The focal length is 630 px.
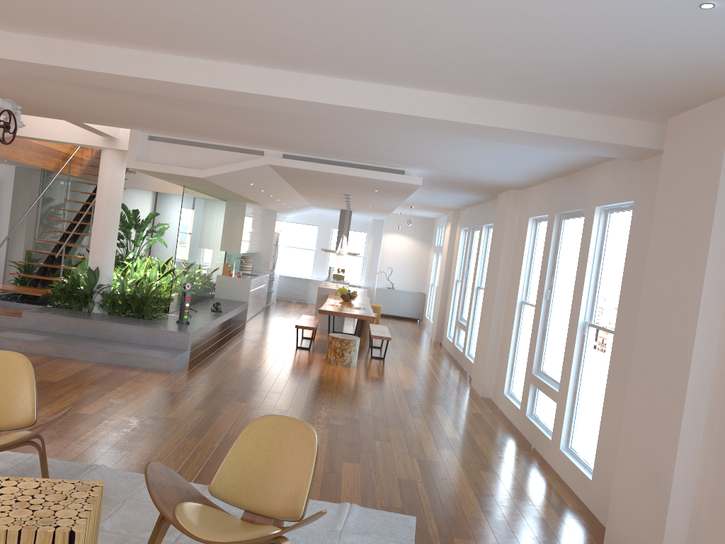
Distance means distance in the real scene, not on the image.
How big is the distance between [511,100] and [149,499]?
3403mm

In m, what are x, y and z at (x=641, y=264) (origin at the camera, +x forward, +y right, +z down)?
(4.41, 1.95, -0.05)

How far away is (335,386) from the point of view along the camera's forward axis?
25.1 ft

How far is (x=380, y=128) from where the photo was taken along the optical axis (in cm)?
516

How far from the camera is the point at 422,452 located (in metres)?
5.52

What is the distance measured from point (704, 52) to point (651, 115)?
1208mm

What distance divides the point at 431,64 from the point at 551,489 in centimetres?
345

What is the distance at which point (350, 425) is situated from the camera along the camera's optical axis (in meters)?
6.07

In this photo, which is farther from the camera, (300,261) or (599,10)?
(300,261)

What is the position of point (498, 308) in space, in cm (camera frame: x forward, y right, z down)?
(812, 176, 47)

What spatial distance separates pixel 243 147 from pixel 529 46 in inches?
192

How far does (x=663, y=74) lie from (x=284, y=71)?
2267 mm

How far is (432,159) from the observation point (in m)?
6.40

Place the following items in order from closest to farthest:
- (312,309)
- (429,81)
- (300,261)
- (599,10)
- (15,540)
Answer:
(15,540) < (599,10) < (429,81) < (312,309) < (300,261)

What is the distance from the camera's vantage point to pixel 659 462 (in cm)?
357

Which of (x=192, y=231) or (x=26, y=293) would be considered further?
(x=192, y=231)

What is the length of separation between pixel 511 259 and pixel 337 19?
548 cm

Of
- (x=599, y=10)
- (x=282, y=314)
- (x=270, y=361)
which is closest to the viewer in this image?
(x=599, y=10)

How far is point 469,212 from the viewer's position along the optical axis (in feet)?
37.8

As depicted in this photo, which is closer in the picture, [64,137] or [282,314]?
[64,137]

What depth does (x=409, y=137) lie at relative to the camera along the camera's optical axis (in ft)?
17.6

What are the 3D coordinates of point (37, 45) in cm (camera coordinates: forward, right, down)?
(409, -212, -147)

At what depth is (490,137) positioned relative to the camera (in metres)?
4.50
